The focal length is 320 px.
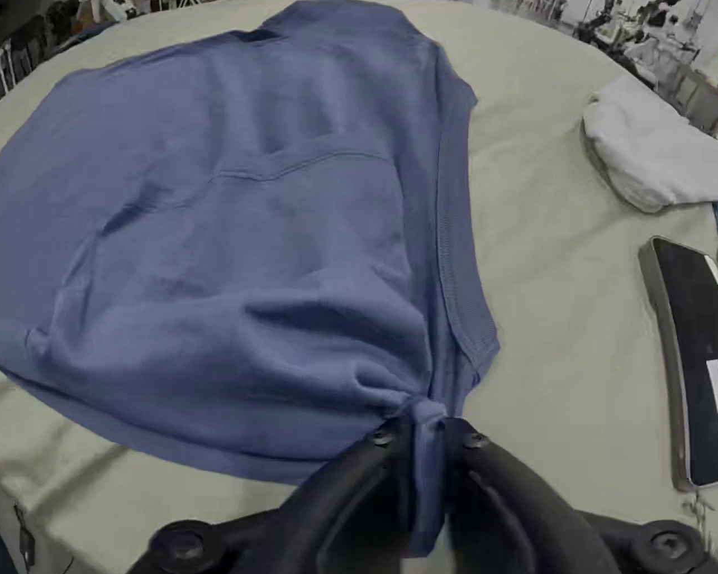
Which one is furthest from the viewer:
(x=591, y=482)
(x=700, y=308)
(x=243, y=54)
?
(x=243, y=54)

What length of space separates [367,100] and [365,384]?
209 millimetres

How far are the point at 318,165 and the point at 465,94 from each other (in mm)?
148

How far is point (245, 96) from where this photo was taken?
0.235 m

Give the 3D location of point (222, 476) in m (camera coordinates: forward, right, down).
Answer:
(0.107, -0.058, 0.073)

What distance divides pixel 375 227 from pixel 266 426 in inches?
4.11

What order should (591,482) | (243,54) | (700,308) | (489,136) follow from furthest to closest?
(243,54) → (489,136) → (700,308) → (591,482)

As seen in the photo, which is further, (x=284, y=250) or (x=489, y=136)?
(x=489, y=136)

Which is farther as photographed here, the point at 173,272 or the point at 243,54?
the point at 243,54

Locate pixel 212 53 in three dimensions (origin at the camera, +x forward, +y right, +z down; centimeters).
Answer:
(31.3, -20.5, -28.9)

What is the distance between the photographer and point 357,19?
32.6 centimetres

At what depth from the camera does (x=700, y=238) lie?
0.158m

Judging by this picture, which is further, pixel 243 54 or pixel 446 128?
pixel 243 54

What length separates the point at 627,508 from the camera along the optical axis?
0.267 ft

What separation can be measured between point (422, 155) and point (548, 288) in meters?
0.110

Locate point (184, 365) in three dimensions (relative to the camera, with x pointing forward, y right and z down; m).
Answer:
(0.117, -0.072, 0.031)

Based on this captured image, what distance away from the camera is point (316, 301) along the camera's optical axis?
0.111 m

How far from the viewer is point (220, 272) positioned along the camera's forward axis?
146mm

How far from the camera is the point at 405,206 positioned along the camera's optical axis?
0.552 ft

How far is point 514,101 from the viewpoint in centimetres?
24.1

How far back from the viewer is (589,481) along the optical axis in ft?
0.303

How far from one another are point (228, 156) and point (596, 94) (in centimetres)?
42.2

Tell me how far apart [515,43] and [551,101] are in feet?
0.846
